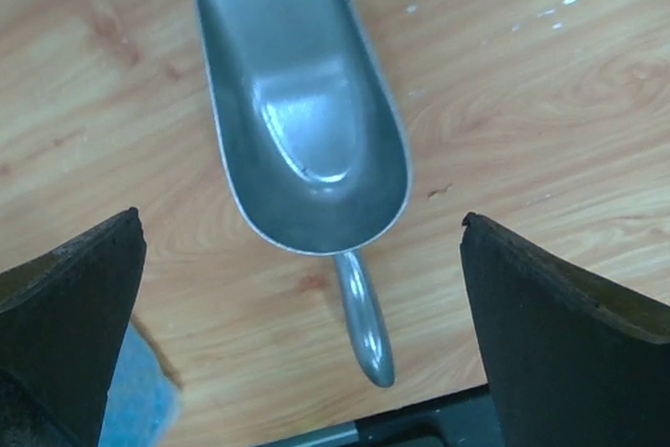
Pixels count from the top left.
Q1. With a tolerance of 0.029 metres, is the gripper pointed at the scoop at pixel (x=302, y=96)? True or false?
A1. False

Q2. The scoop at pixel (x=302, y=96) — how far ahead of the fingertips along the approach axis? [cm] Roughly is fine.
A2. Looks like 11 centimetres.

